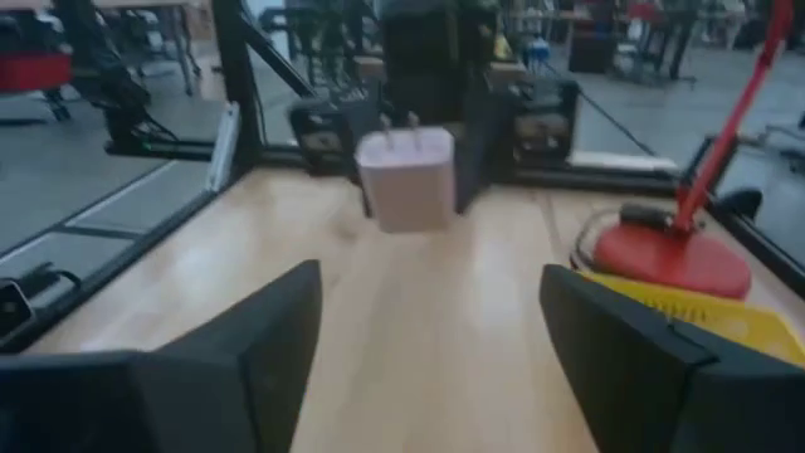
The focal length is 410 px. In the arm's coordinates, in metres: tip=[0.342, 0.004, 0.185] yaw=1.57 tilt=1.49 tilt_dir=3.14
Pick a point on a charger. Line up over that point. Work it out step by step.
Charger: pixel (405, 178)
Spot straight below the gripper: below the picture
Offset right in the picture ≈ -0.009 m
Offset up in the picture ≈ 0.086 m
Picture right, in the arm's axes = (cos(yaw), sin(yaw)) = (cos(1.57), sin(1.57)) = (0.001, 1.000)
Picture up, in the arm's axes = (-sin(yaw), cos(yaw)) = (-1.000, 0.001)
Move = offset right · picture right + offset up · picture up = -0.009 · (0.001, 1.000) + 0.086 · (-1.000, 0.001) = (-0.086, -0.009) m
Goal = tip + move = (0.342, 0.004) + (-0.086, -0.009) = (0.256, -0.005) m
Length of the move = √((-0.086)² + (-0.009)²) = 0.086 m
Already lined up (within 0.02 m)? 0.086 ≥ 0.02, so no
